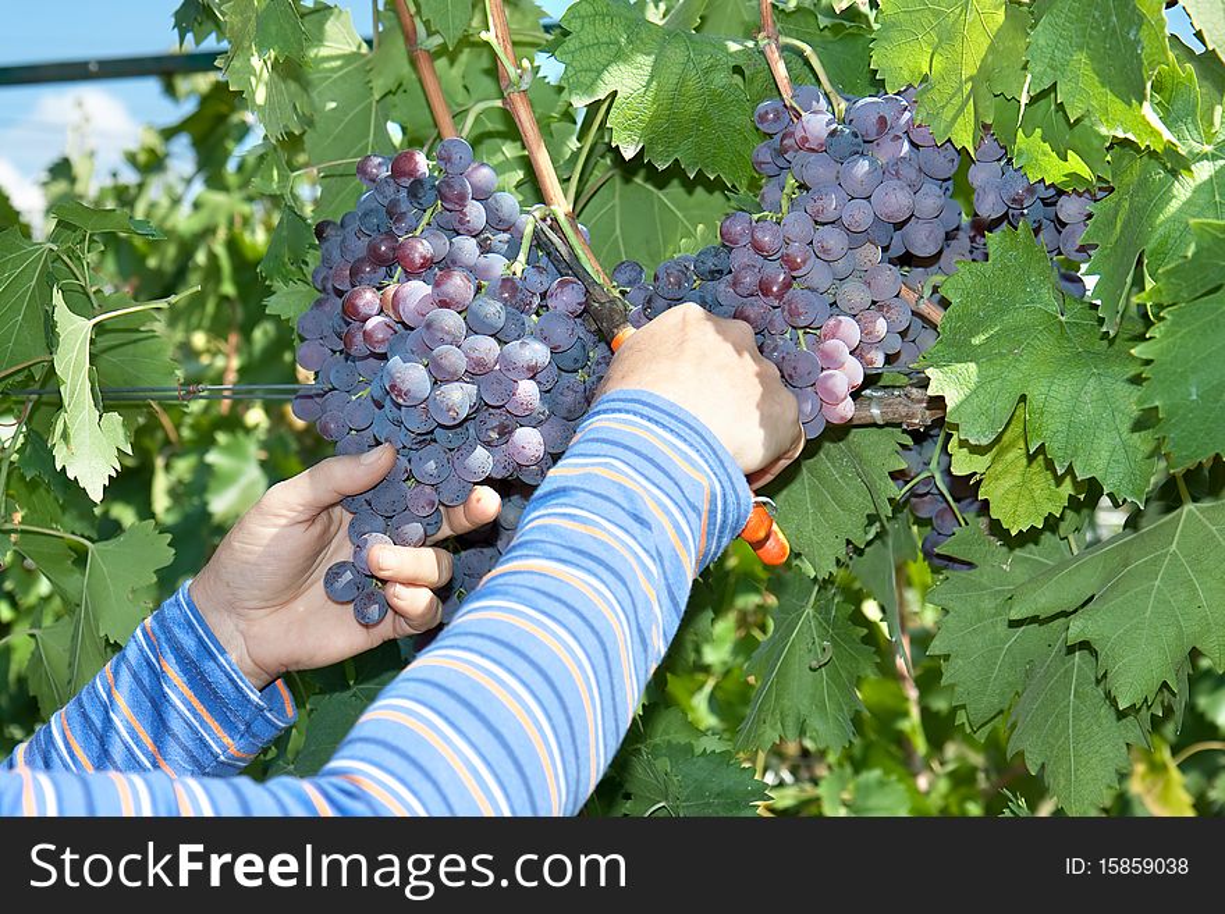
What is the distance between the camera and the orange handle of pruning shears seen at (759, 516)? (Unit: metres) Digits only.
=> 1.003
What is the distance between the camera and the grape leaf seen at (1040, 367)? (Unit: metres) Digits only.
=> 1.021
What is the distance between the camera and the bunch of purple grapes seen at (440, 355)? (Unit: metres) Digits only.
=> 0.987
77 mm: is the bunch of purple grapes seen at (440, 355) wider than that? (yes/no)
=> Yes.
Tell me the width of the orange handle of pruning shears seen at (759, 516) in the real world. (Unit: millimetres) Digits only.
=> 21
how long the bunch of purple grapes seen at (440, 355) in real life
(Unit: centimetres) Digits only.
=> 23.4
